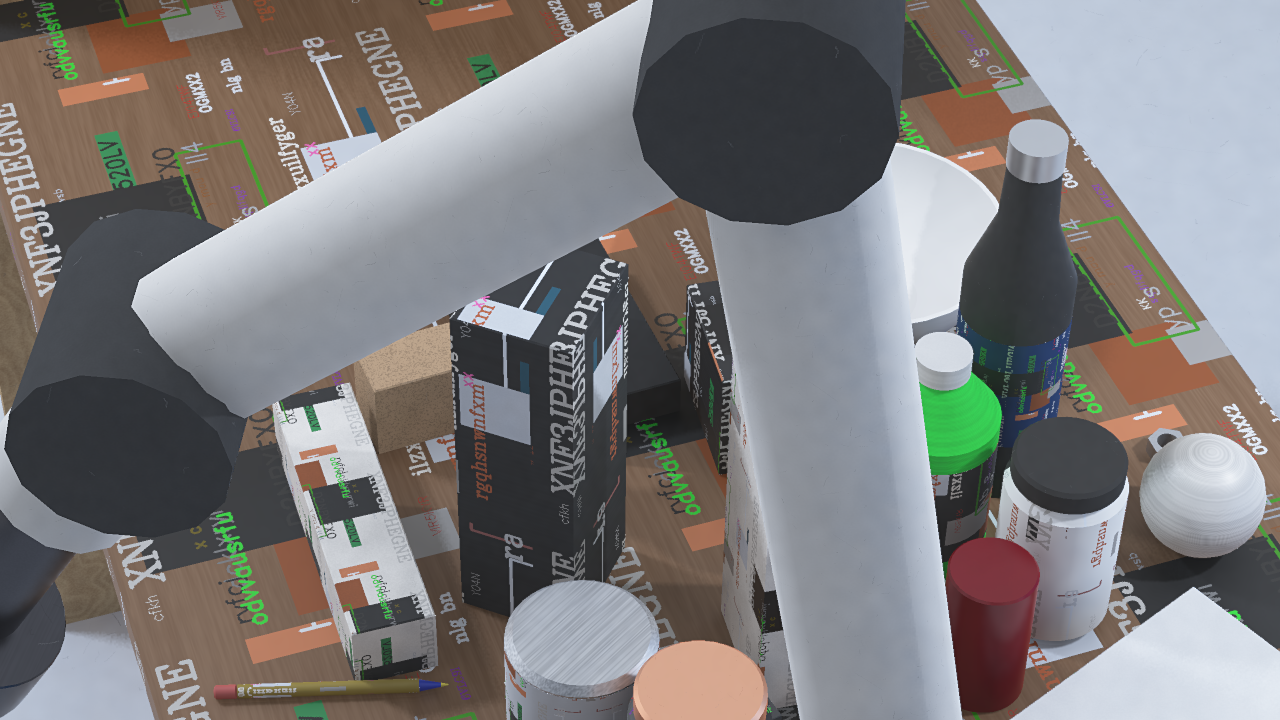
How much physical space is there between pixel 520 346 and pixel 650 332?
0.895 feet

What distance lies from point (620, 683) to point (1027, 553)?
0.757 ft

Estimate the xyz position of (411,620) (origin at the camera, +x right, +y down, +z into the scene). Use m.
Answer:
(-0.116, 0.132, 1.499)

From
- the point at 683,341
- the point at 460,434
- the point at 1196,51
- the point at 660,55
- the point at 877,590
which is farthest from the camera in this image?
the point at 1196,51

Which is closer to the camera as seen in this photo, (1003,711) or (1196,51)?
(1003,711)

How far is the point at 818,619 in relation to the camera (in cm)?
104.3

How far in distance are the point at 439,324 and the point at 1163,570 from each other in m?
0.44

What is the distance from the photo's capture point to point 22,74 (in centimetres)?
188.2

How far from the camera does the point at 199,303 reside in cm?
98.4

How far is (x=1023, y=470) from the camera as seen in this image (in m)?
1.48

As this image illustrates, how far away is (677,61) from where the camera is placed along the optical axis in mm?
858

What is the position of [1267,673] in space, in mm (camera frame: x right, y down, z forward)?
(318, 159, 1492)

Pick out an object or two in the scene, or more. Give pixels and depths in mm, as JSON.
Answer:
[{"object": "box", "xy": [541, 430], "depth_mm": 1447}, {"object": "pen", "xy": [324, 688], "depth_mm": 1510}]

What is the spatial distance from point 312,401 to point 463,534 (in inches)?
5.61

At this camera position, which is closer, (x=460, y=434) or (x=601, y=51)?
(x=601, y=51)

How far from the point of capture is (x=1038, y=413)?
62.27 inches

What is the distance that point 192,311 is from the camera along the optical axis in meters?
0.98

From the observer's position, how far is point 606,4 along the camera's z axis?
1.94 metres
